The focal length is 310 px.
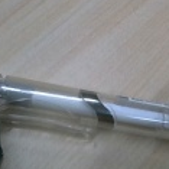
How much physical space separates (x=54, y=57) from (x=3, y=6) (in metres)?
0.03

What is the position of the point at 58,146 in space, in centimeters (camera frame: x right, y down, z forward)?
(-0.9, 2.1, 10.8)

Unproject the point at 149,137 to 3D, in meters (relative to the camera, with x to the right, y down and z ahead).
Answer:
(0.023, 0.019, 0.114)

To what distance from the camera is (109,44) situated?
0.13 metres

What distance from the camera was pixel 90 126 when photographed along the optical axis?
0.11 metres

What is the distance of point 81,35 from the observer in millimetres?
129

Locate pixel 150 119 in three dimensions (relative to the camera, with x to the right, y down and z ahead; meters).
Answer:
(0.023, 0.012, 0.112)

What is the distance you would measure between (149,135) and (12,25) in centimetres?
6.9

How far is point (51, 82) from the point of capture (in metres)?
0.12

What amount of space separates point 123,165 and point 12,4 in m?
0.08

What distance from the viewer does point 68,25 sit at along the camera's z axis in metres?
0.13

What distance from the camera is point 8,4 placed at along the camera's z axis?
5.14 inches

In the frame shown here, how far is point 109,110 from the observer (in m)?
0.11

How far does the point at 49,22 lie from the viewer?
0.13m

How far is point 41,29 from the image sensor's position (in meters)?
0.13
